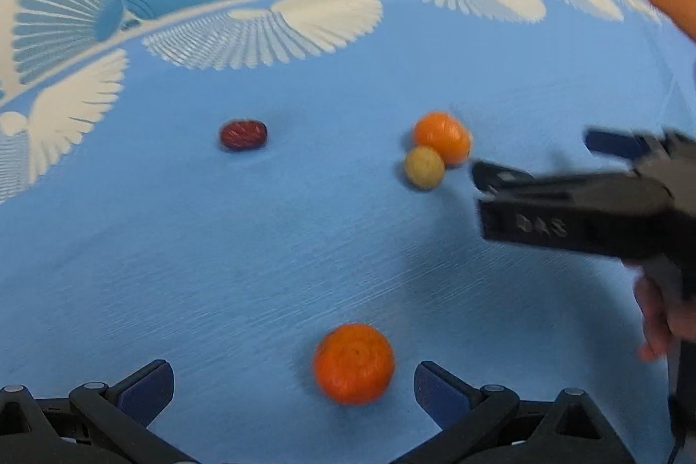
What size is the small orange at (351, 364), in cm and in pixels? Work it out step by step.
Real size ≈ 3.6 cm
Opposite edges: (313, 364), (394, 364)
Size in the image = 394 - 313 = 81 px
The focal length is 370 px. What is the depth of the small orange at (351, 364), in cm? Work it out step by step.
Distance from the camera = focal length * real size / size in the image = 370 * 3.6 / 81 = 16.4 cm
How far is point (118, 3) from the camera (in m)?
0.292
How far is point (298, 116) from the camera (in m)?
0.258
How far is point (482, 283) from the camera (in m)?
0.188
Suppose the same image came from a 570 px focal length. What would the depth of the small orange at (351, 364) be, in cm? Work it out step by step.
Distance from the camera = focal length * real size / size in the image = 570 * 3.6 / 81 = 25.3 cm
